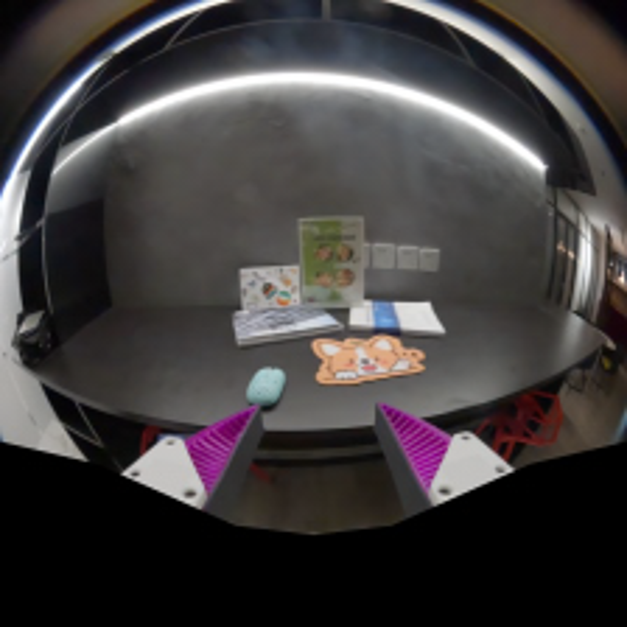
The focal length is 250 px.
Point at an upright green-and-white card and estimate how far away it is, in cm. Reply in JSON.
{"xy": [331, 261], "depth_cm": 80.9}
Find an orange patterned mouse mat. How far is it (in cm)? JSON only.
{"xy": [365, 356], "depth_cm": 57.5}
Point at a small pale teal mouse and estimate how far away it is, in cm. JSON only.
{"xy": [267, 387], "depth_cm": 42.0}
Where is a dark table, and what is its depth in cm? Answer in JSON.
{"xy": [169, 359], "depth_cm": 52.9}
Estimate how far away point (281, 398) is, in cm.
43.6
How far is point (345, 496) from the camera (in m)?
1.005
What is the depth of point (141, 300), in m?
0.882
